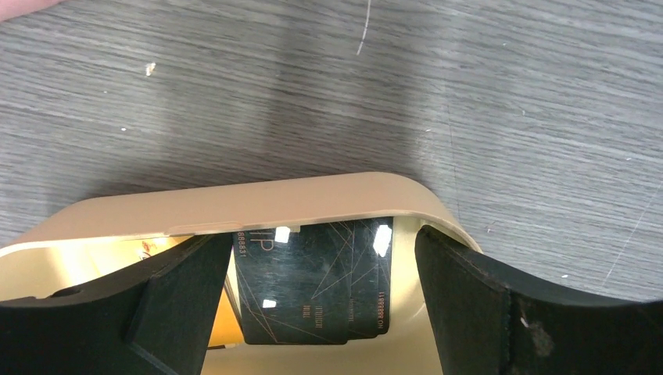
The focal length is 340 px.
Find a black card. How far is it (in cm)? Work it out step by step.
Pixel: (293, 273)
Edge pixels: (238, 283), (349, 283)
Apparent size = 349 - 238 = 111 px
Physical size ~ 5.3 cm
Depth = focal length * physical size / apparent size = 340 * 5.3 / 111 = 16.2 cm
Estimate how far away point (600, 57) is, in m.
0.129
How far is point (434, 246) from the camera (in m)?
0.124
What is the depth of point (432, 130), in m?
0.140
